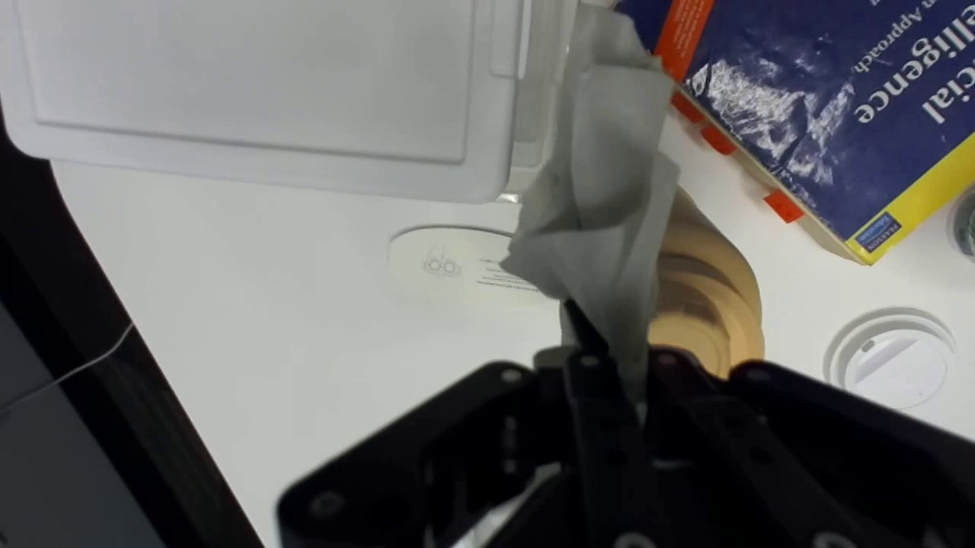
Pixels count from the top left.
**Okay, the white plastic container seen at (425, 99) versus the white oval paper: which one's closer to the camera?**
white plastic container

